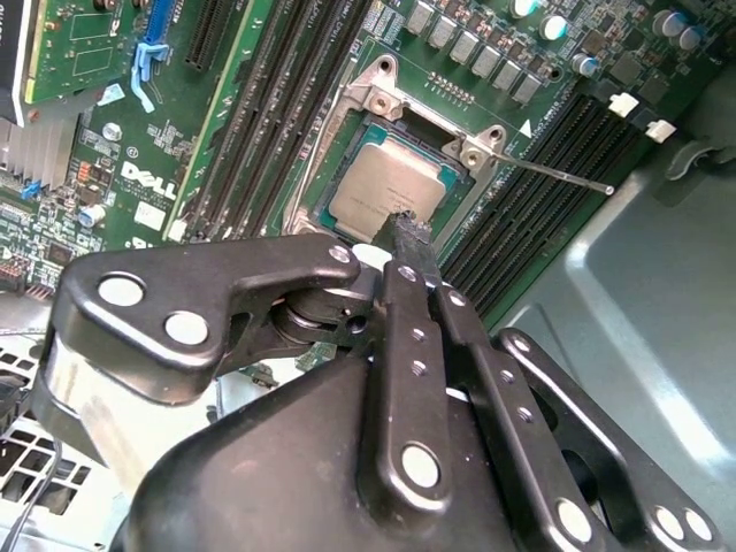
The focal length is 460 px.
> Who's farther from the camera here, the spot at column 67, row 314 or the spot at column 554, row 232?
The spot at column 554, row 232 lies farther out.
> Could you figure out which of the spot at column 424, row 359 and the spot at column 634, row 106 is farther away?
The spot at column 634, row 106 is more distant.
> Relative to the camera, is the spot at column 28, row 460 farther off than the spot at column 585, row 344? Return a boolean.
True
